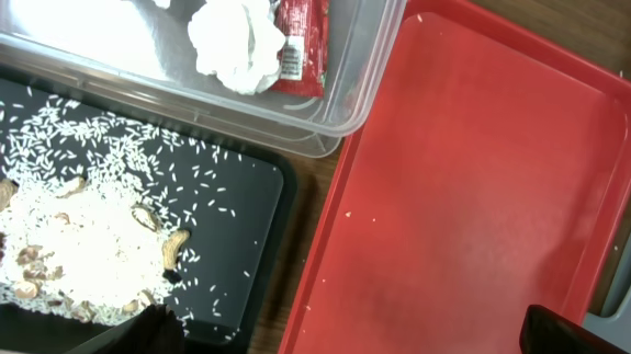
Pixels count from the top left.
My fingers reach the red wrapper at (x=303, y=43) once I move 1.5in left, 2.3in up and 9.2in forward.
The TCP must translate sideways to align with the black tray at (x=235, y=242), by 3.9in left.
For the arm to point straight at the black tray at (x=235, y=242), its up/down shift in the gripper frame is 3.7in down.
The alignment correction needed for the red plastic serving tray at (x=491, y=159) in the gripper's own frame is 5.3in right and 1.8in down.
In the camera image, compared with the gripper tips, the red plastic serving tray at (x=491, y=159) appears higher.
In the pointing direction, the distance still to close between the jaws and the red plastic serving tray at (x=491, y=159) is 10.0in.
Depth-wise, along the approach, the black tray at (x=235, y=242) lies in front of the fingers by 7.2in.
